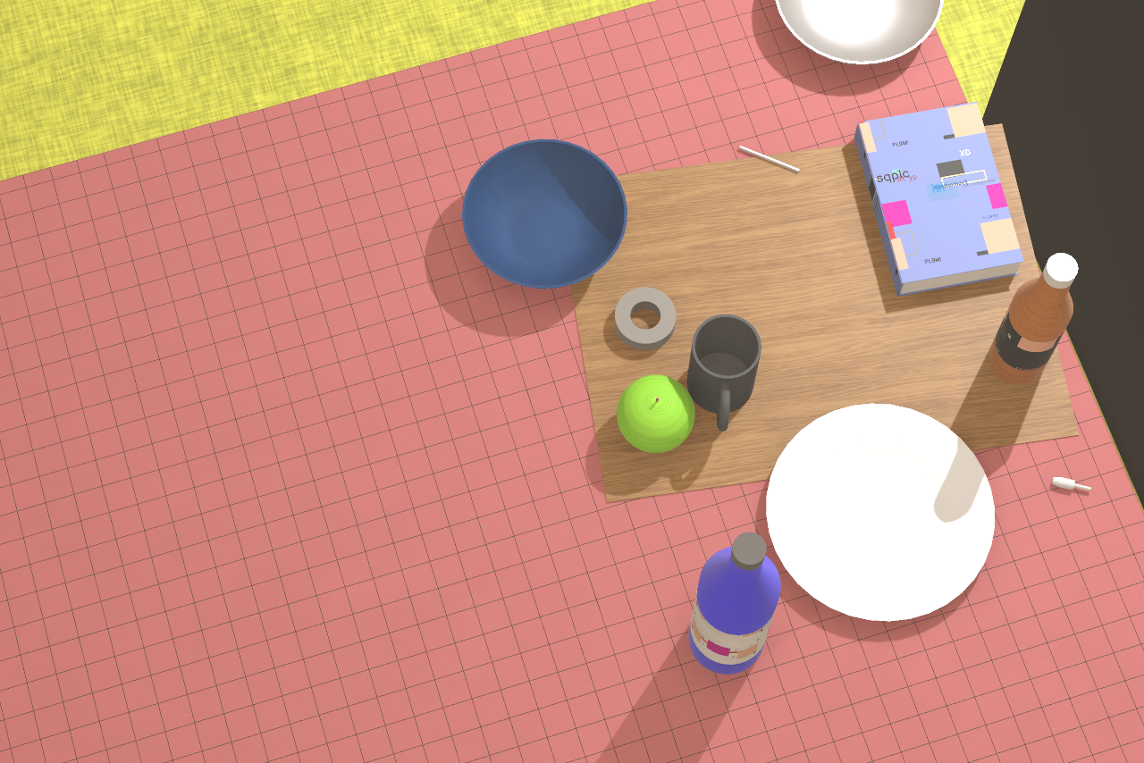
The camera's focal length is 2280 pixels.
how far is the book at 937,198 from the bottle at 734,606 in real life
About 0.58 m
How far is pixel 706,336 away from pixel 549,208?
About 0.24 m
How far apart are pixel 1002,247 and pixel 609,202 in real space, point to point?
About 0.42 m
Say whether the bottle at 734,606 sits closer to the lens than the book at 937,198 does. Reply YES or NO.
YES
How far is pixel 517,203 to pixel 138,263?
About 0.41 m
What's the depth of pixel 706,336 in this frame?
About 2.33 m
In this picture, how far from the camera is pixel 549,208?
About 2.45 m
